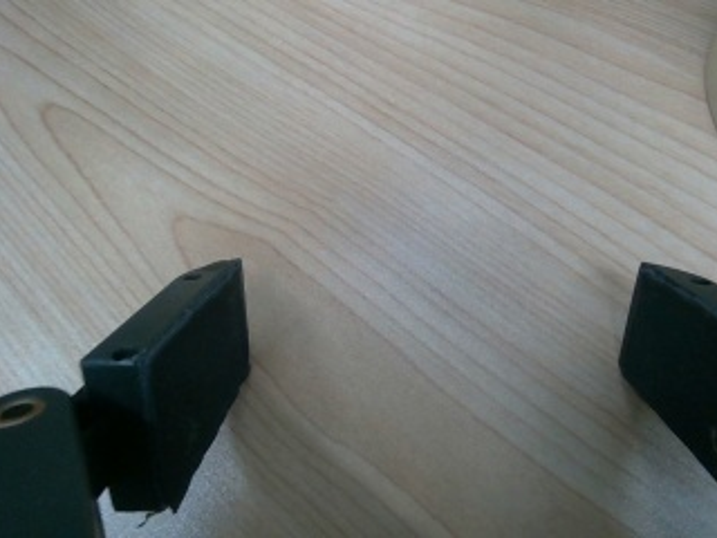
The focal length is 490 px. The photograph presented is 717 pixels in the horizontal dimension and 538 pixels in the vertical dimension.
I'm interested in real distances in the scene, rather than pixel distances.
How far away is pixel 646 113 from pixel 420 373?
97mm

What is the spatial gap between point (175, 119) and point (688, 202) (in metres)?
0.135

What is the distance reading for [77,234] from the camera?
12.0cm

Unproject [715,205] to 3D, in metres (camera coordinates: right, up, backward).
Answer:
(0.088, 0.016, -0.114)

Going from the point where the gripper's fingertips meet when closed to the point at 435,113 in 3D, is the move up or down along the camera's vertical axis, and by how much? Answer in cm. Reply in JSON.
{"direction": "up", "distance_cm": 4.9}

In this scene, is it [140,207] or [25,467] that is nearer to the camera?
[25,467]

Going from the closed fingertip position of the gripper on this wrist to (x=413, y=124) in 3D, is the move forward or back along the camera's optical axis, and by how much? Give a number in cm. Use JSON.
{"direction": "forward", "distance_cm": 1.9}

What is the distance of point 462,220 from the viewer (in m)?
0.116

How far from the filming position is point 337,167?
0.126 m

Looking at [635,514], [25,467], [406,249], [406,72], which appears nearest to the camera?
[25,467]

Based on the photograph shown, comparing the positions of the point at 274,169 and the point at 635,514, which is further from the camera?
the point at 274,169

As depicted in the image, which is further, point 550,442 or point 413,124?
point 413,124

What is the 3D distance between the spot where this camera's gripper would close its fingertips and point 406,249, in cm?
1.2

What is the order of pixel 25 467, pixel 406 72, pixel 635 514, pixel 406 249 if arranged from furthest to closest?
pixel 406 72 → pixel 406 249 → pixel 635 514 → pixel 25 467

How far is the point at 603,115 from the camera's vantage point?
129 millimetres

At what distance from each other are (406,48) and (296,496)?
124 mm

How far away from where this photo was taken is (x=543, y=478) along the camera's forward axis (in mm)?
88

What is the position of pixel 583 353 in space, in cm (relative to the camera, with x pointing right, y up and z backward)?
(4.7, -1.8, -9.9)

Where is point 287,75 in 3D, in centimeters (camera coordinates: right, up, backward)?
(-2.0, 5.6, -14.2)

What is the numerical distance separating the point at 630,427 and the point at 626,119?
8.3 centimetres

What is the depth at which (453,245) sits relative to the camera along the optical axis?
0.113 meters

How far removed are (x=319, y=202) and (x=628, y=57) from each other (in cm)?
10.3

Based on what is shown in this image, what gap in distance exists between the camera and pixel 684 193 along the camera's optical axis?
11.6cm

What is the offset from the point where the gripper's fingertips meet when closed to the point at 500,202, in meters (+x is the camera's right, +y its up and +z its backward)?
(0.019, 0.023, -0.006)

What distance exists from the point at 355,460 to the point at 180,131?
9.7 cm

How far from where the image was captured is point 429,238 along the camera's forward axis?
0.114m

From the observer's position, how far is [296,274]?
0.112 metres
